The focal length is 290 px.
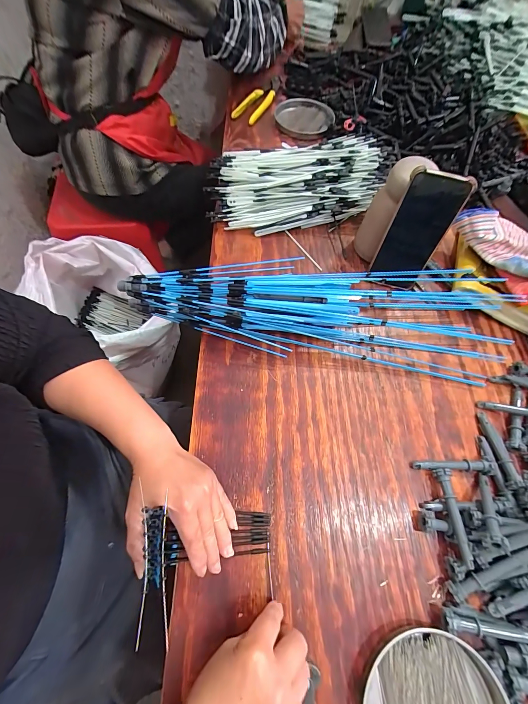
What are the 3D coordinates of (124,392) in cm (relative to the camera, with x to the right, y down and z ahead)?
(-16.0, 4.7, 33.6)

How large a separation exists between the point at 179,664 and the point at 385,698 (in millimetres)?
193

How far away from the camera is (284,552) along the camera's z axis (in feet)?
1.037

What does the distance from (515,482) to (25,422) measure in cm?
51.3

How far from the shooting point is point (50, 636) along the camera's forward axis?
32.6 cm

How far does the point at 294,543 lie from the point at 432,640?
0.498ft

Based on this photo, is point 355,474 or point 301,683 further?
point 355,474

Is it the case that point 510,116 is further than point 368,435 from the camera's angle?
Yes

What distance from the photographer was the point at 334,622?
0.955 ft

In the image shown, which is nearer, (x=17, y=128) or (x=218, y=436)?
(x=218, y=436)

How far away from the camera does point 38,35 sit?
559 millimetres

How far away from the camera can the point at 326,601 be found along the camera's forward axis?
0.980 feet

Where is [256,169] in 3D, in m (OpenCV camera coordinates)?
(-0.013, -0.312, 0.503)

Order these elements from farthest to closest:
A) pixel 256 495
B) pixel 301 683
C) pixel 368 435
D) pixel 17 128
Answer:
1. pixel 17 128
2. pixel 368 435
3. pixel 256 495
4. pixel 301 683

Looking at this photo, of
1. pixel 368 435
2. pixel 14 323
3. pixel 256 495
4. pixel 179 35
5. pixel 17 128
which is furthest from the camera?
pixel 17 128

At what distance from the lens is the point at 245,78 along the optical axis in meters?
0.714

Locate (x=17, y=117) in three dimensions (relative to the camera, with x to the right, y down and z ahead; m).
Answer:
(-0.554, -0.527, 0.663)

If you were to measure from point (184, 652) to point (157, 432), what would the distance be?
0.675 ft

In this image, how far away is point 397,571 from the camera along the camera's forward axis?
0.315m

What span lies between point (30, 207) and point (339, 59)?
1.100 m

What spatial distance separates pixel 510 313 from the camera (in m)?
0.440

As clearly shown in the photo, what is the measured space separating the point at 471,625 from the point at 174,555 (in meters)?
0.304

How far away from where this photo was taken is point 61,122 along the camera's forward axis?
65.6 centimetres
